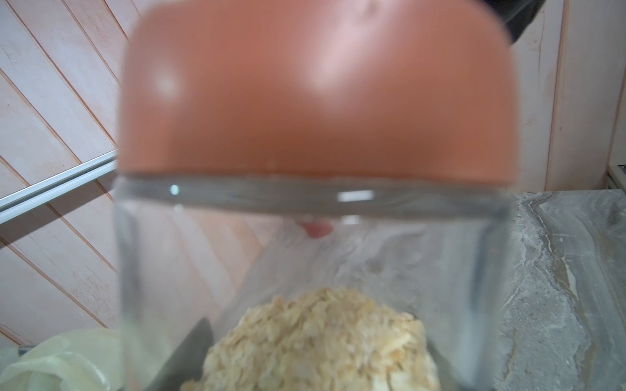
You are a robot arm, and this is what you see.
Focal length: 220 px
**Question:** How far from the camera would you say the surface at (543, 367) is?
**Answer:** The surface at (543, 367) sits 0.243m from the camera.

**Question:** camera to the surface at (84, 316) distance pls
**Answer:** Seen from the camera, the surface at (84, 316) lies at a depth of 0.388m.

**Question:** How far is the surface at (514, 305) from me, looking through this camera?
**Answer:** From the viewpoint of this photo, the surface at (514, 305) is 0.299m away.

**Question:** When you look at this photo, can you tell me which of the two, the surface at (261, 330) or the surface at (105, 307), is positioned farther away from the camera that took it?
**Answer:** Of the surface at (261, 330) and the surface at (105, 307), the more distant from the viewpoint is the surface at (105, 307).

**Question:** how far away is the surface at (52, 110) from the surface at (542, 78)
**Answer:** The real-world distance between the surface at (542, 78) and the surface at (52, 110) is approximately 0.881m.

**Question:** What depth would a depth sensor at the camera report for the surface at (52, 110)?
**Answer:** The surface at (52, 110) has a depth from the camera of 0.374m.

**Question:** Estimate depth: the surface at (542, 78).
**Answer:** Seen from the camera, the surface at (542, 78) lies at a depth of 0.411m.

